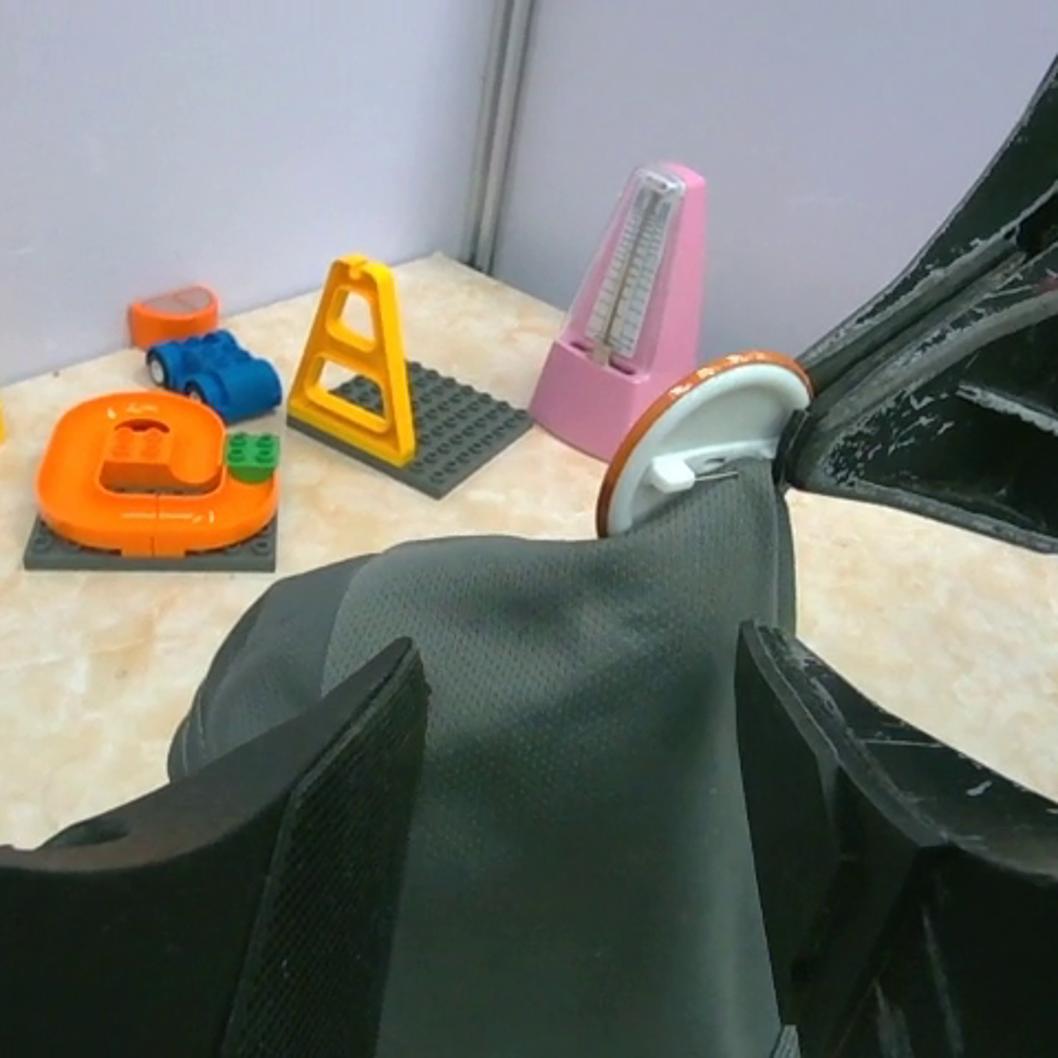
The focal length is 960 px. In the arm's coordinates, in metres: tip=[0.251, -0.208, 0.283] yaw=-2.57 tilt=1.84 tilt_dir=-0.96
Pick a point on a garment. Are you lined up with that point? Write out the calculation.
Garment: pixel (578, 935)
Where the gripper would land if lowered straight down: (590, 652)
Error right in the picture ≈ 0.006 m
Error up in the picture ≈ -0.023 m
Picture right, in the arm's axes = (cos(yaw), sin(yaw)) = (cos(-2.57), sin(-2.57)) = (-0.841, -0.541)
Picture up, in the arm's axes = (-sin(yaw), cos(yaw)) = (0.541, -0.841)
Move = error right * picture right + error up * picture up = 0.006 * (-0.841, -0.541) + (-0.023) * (0.541, -0.841) = (-0.017, 0.016) m
Goal = tip + move = (0.251, -0.208) + (-0.017, 0.016) = (0.234, -0.192) m
Length of the move = sqrt((-0.017)^2 + 0.016^2) = 0.023 m
Lined up (within 0.02 m)? 0.023 >= 0.02, so no
